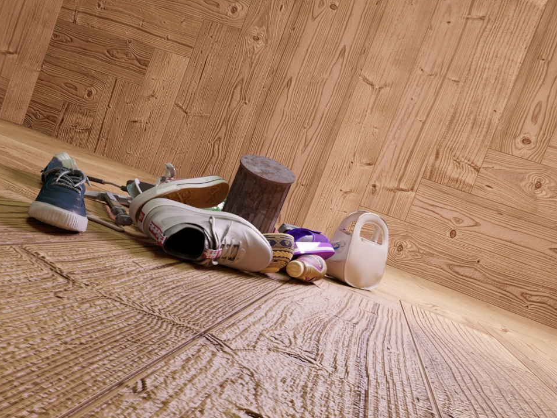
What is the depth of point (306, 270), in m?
1.116
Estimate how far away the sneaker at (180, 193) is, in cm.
103.5
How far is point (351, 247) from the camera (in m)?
1.375
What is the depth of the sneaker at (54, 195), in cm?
85.3
